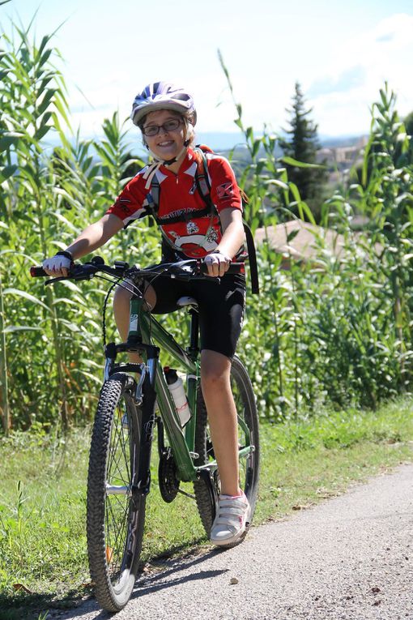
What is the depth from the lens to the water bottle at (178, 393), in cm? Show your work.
Edges: (167, 366), (183, 427)
Physical span parallel to the image plane ≈ 28.0 cm
Span in pixels = √((183 − 167)² + (427 − 366)²) = 63 px
Focal length ≈ 1480 px
Distance = focal length × physical span / span in pixels = 1480 × 28.0 / 63 = 657.8 cm
